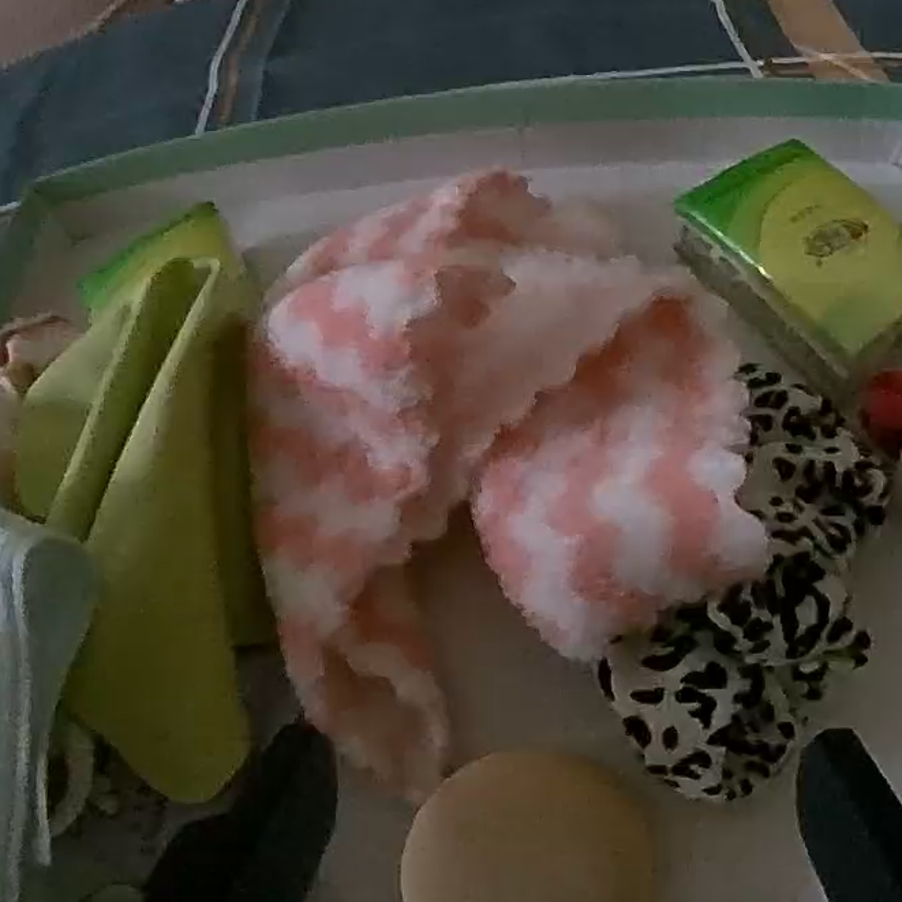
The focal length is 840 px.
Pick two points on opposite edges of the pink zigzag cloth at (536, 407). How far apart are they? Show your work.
Actual size ≈ 10.4 cm
Edge pixels: (269, 586), (709, 293)
Size in the image = √((709 - 269)² + (586 - 293)²) = 529 px
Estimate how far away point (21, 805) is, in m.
0.131
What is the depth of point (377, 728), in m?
0.156
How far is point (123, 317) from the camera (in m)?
0.177
